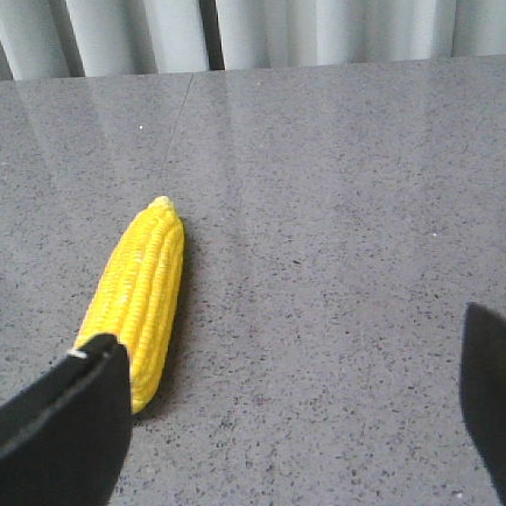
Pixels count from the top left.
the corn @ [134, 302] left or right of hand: left
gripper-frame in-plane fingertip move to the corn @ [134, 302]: 9.0 cm left, 9.0 cm down
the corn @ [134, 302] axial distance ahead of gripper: 18.6 cm
